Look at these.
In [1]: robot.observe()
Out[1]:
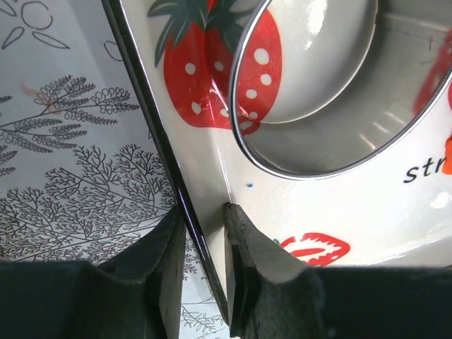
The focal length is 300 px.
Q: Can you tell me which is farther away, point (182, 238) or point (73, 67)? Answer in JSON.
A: {"value": "point (182, 238)"}
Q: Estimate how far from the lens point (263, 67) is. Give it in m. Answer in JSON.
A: {"value_m": 0.115}
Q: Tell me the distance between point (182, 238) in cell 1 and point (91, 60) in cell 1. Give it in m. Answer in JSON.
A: {"value_m": 0.074}
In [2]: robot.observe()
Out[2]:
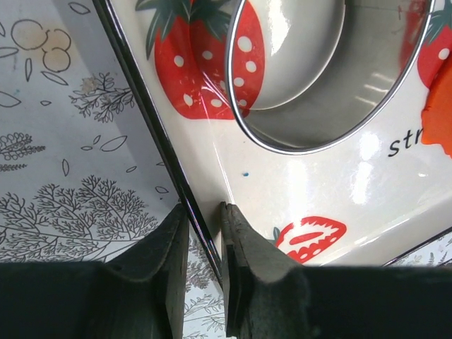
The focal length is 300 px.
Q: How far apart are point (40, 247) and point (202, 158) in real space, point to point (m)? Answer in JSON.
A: {"value_m": 0.082}
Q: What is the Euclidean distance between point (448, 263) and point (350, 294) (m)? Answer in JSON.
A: {"value_m": 0.378}
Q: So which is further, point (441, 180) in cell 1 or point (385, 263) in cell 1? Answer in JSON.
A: {"value": "point (385, 263) in cell 1"}
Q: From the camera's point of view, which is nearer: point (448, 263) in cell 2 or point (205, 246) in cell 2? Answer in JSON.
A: {"value": "point (205, 246) in cell 2"}
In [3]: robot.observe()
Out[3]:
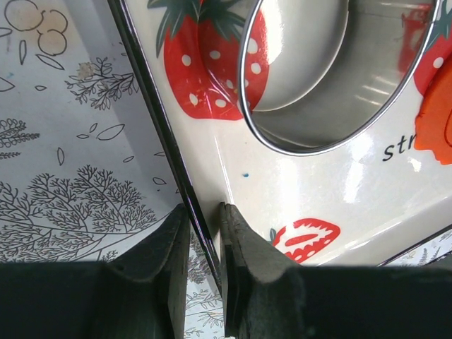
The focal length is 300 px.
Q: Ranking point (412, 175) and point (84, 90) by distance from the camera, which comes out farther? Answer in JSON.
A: {"value": "point (412, 175)"}
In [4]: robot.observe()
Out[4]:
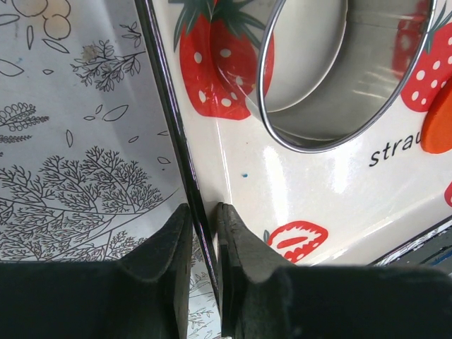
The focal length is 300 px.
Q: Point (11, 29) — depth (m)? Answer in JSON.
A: {"value_m": 0.093}
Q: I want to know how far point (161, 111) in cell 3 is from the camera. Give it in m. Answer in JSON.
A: {"value_m": 0.115}
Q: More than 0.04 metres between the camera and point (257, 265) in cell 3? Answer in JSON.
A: {"value": true}
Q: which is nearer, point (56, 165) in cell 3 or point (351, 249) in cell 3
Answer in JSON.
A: {"value": "point (56, 165) in cell 3"}
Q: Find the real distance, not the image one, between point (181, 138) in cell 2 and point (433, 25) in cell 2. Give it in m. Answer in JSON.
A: {"value_m": 0.129}
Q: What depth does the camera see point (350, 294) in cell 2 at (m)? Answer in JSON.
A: {"value_m": 0.039}
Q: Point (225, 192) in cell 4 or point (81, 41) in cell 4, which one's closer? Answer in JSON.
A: {"value": "point (81, 41) in cell 4"}
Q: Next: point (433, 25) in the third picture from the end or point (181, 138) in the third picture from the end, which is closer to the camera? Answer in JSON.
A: {"value": "point (181, 138) in the third picture from the end"}
